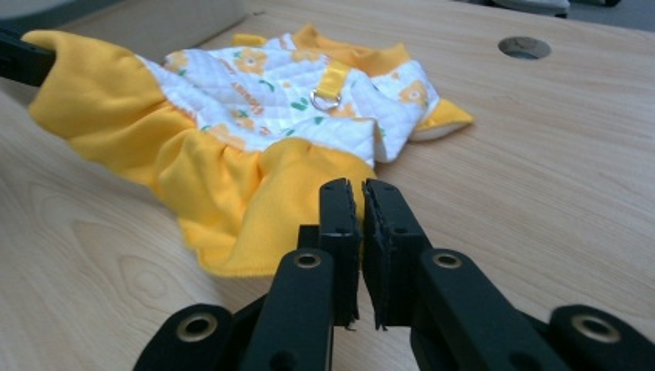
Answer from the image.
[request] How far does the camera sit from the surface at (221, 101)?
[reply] 9.8 inches.
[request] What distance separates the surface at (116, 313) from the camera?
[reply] 7.4 inches.
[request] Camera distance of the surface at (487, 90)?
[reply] 11.7 inches.
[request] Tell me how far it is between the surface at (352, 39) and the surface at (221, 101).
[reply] 7.9 inches.
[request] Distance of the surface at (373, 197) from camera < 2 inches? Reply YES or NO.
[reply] NO.
